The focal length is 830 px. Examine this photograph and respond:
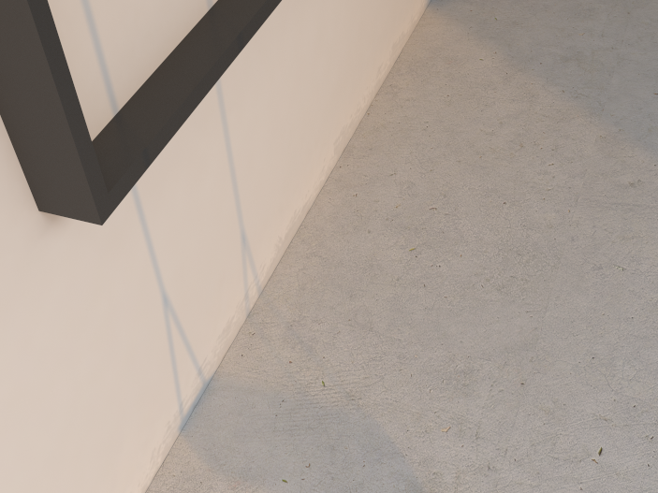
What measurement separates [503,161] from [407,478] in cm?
109

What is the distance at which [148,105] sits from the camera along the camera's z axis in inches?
51.0

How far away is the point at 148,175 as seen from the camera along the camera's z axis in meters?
1.44

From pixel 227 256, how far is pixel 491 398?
26.1 inches

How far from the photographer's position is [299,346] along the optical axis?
195 centimetres

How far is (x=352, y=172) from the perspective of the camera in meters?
2.42

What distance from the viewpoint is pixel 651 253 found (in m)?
2.12

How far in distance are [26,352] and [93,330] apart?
6.8 inches

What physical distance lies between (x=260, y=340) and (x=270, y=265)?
8.9 inches

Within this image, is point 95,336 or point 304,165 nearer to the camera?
point 95,336

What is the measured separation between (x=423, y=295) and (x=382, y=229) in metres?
0.26

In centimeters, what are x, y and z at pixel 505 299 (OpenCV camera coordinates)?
(43, 13, 203)

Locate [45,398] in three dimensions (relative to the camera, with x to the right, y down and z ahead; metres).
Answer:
(-0.45, 0.24, 1.27)

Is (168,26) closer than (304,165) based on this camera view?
Yes

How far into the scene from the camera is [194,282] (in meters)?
1.70

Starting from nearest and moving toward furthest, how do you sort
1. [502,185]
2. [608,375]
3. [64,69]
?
[64,69] < [608,375] < [502,185]

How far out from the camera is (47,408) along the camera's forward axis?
128cm

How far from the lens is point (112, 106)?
1.27 metres

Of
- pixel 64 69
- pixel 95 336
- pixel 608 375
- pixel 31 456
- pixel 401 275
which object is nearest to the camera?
pixel 64 69

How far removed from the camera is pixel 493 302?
2.02 m

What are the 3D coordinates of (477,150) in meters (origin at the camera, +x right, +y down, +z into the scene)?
(0.43, -0.28, 2.47)

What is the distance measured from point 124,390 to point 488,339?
2.85ft

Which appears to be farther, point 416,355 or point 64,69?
point 416,355
